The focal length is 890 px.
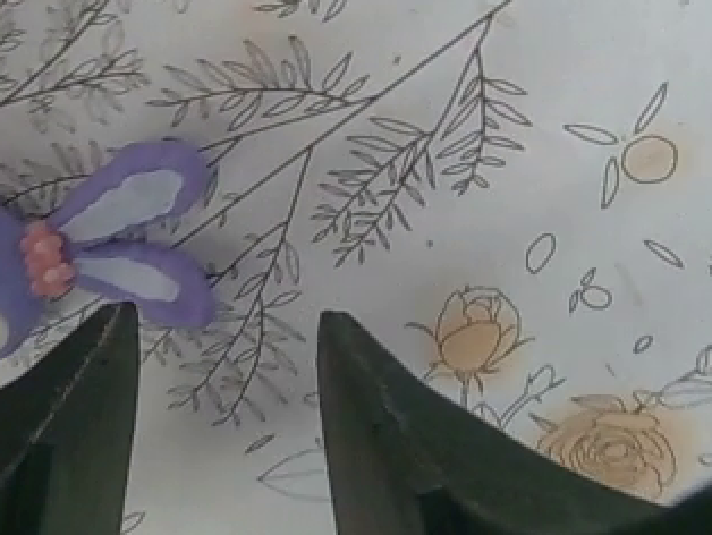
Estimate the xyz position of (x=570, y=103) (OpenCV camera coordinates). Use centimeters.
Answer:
(3.7, -2.9, 16.2)

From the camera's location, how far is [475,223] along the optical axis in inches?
6.79

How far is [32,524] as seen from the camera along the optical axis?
0.074 meters

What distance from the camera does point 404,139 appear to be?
0.547 ft

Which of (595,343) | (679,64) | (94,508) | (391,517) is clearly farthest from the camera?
(595,343)

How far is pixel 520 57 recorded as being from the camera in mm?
159

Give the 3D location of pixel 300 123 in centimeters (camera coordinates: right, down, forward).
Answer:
(-1.1, -2.7, 16.7)

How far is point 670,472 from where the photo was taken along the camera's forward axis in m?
0.192

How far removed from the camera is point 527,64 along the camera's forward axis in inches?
6.29

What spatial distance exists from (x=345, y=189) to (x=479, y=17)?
0.040 m

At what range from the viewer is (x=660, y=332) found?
0.587 ft

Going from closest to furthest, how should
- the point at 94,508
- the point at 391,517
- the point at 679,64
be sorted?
the point at 391,517, the point at 94,508, the point at 679,64

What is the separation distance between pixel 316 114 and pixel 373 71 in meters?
0.013

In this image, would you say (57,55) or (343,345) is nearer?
(343,345)

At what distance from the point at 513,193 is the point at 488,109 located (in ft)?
0.055

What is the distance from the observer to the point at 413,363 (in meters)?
0.186

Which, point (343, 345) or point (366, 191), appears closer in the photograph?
point (343, 345)

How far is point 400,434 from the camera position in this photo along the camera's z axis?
9.3 cm

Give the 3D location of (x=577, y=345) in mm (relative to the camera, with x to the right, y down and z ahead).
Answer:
(42, 15, 181)

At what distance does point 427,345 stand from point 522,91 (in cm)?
5.4
